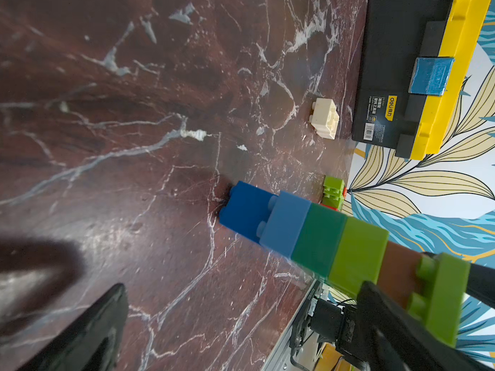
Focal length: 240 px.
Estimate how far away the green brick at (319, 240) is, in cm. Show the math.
Physical size ≈ 3.1 cm
Endpoints: (308, 269), (331, 209)
Apparent size = √((331 - 308)² + (269 - 209)²) = 64 px
Distance = focal length · physical size / apparent size = 240 · 3.1 / 64 = 11.6 cm
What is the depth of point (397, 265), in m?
0.109
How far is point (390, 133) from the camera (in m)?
0.549
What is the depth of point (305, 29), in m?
0.240
